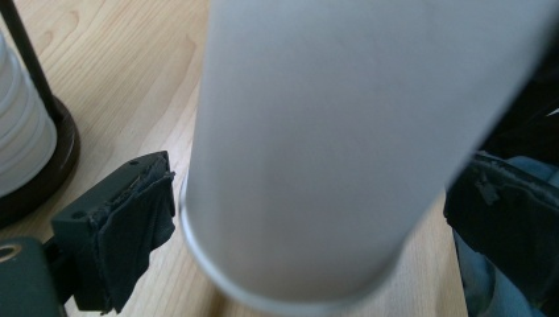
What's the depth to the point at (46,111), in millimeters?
164 mm
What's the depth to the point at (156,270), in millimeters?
157 mm
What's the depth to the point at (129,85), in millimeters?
221 mm
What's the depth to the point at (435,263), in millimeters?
202 mm
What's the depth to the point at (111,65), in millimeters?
227 mm
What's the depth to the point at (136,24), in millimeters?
261 mm
